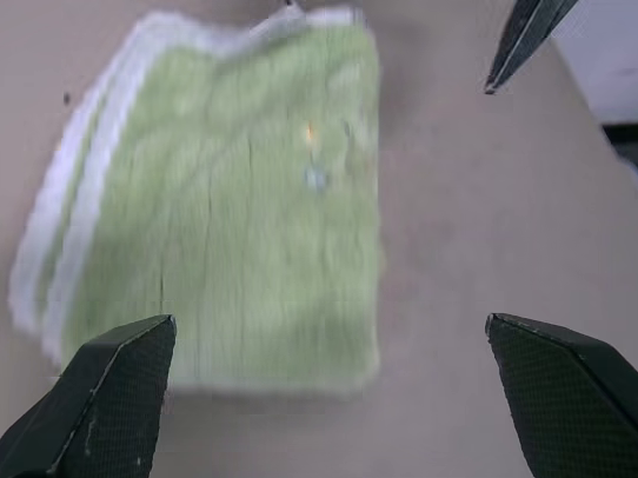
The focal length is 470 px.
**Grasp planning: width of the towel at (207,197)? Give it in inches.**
6 inches

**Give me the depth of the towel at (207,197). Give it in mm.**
196 millimeters

